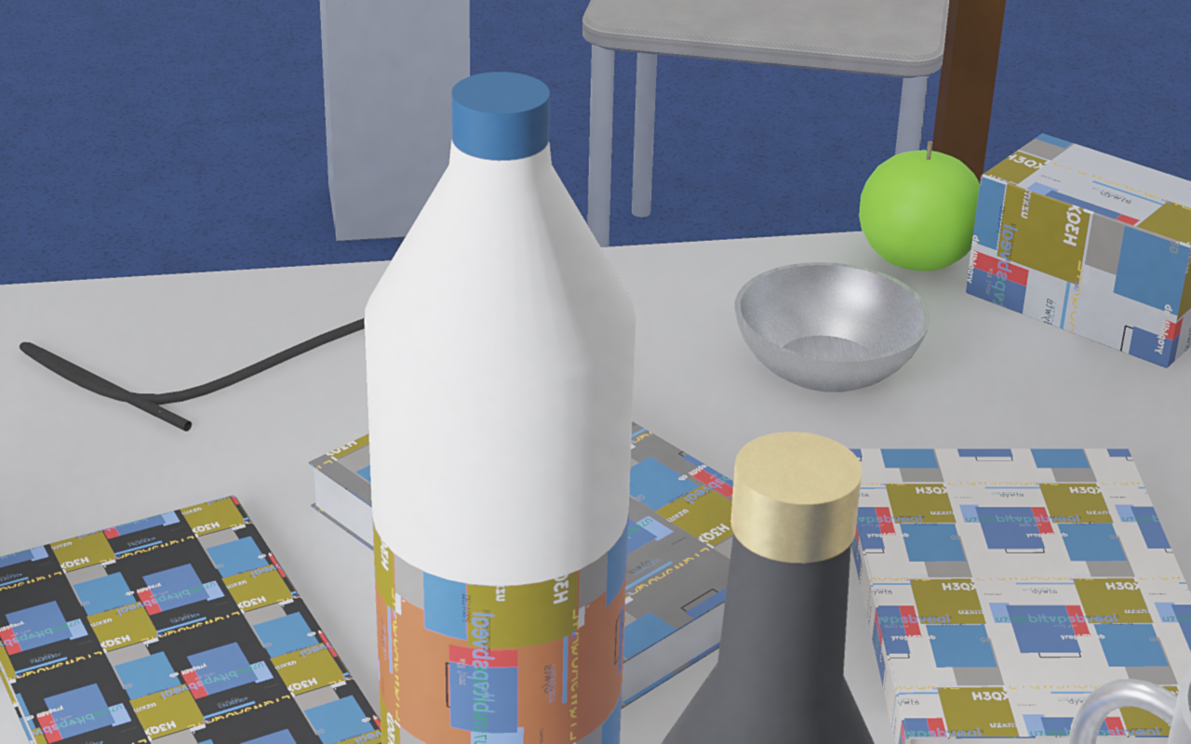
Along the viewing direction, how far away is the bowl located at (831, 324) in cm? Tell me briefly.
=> 113.9 cm from the camera.
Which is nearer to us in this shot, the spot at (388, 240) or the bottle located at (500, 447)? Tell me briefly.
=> The bottle located at (500, 447) is in front.
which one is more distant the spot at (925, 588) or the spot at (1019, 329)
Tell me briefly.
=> The spot at (1019, 329) is further away.
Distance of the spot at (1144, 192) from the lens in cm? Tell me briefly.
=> That's 113.3 cm.
